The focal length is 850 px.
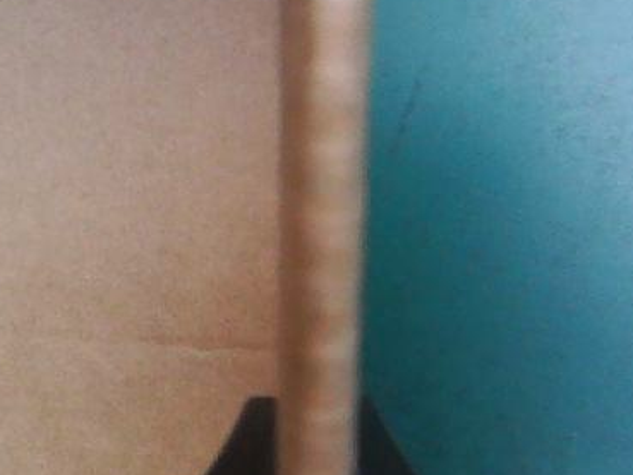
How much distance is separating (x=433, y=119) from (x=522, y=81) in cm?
2.8

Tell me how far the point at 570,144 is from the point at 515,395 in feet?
0.24

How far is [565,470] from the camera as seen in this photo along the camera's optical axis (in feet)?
0.80

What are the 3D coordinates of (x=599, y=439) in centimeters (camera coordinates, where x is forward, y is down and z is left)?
(24.1, 5.7, -7.9)

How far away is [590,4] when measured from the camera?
24.8 centimetres

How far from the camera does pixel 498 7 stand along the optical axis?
25.6 cm

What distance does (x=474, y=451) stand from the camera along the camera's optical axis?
251 millimetres

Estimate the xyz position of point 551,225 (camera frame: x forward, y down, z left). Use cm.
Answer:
(24.8, -0.3, -6.8)

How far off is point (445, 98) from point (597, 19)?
48mm

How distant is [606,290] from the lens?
242 millimetres

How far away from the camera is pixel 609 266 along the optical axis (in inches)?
9.54

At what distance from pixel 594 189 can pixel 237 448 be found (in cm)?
17.3

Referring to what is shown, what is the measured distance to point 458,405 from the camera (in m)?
0.25

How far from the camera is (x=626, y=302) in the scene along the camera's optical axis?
240 mm

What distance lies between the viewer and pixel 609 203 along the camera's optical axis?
0.24 meters

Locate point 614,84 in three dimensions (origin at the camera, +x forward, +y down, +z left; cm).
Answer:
(24.4, -4.4, -8.5)

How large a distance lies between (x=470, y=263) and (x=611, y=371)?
0.05 m

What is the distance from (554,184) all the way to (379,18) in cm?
7.6
